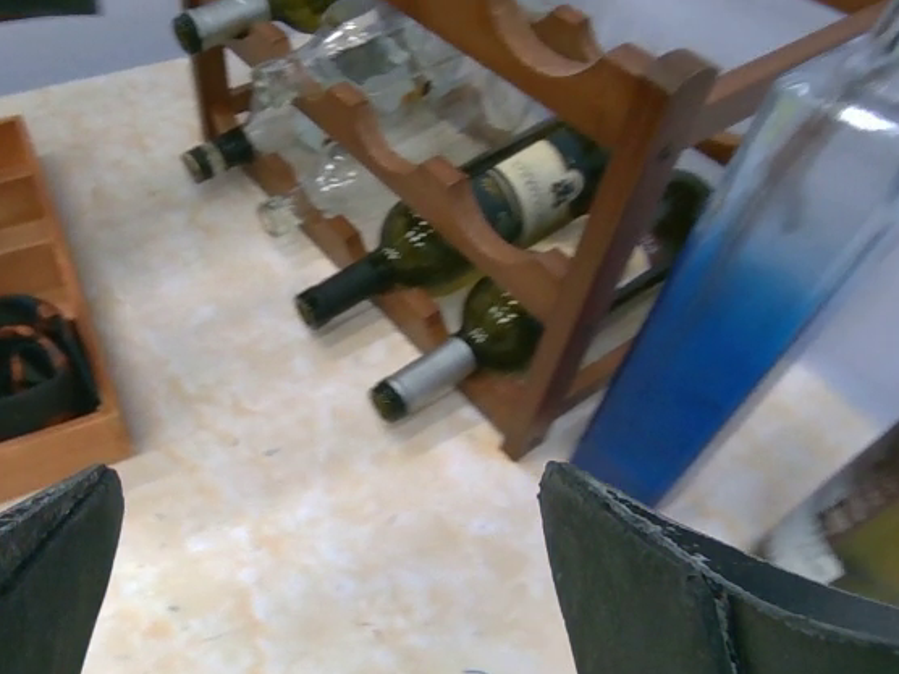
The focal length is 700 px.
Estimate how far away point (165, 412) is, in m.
0.478
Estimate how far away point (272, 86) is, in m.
0.480
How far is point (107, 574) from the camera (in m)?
0.141
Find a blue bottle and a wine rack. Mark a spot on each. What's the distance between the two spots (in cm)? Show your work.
Blue bottle: pixel (861, 130), depth ≈ 23.1 cm
Wine rack: pixel (650, 104), depth ≈ 26.5 cm
Difference across the image ≈ 6.0 cm
Depth difference = 26.5 - 23.1 = 3.4 cm
Distance = sqrt(difference across the image^2 + depth difference^2) = sqrt(6.0^2 + 3.4^2) = 6.9 cm
